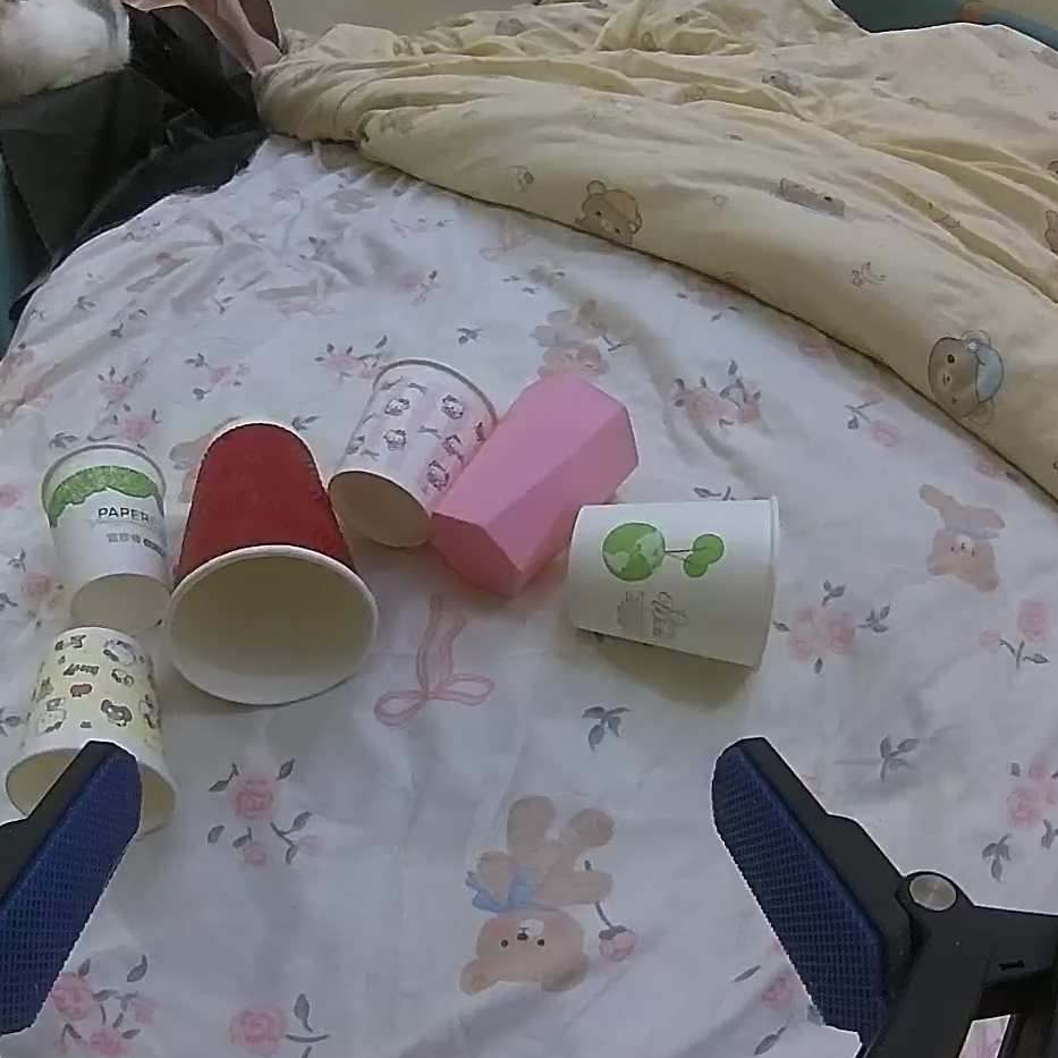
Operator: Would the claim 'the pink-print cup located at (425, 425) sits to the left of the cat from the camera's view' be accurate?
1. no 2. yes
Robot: 1.
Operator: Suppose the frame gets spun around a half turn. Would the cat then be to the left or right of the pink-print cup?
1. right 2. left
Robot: 1.
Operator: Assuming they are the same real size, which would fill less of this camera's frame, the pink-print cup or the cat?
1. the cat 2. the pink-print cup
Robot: 1.
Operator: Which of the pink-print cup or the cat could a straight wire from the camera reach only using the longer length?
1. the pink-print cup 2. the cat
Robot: 2.
